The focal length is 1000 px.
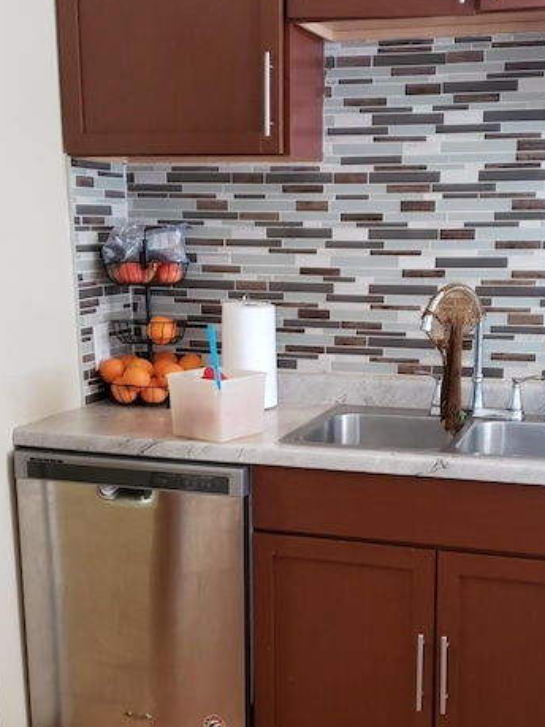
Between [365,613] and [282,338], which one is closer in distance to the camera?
[365,613]

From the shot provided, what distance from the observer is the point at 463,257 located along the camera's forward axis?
2.66 metres

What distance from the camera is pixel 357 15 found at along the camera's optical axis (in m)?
2.34

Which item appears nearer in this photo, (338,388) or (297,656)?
(297,656)

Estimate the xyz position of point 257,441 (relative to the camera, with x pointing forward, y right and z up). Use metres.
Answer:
(2.32, -0.03, -0.18)

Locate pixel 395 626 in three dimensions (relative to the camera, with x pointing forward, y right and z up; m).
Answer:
(2.21, 0.28, -0.59)

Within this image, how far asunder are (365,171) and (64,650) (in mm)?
1467

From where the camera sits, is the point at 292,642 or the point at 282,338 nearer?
the point at 292,642

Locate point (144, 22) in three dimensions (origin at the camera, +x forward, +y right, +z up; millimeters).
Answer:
(2519, -301, 812)

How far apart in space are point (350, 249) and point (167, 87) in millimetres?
640

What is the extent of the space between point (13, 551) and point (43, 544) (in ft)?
0.29

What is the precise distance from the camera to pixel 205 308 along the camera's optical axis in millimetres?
2964

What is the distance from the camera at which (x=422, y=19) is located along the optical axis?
2337 mm

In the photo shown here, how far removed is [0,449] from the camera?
242 cm

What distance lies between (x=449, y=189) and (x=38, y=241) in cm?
106

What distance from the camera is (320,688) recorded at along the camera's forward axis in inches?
90.4

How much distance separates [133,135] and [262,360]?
644 millimetres

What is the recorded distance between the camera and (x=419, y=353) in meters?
2.73

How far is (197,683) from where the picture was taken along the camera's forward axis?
7.78 ft

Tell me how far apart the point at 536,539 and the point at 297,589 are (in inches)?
22.3

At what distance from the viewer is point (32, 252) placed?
2.54m
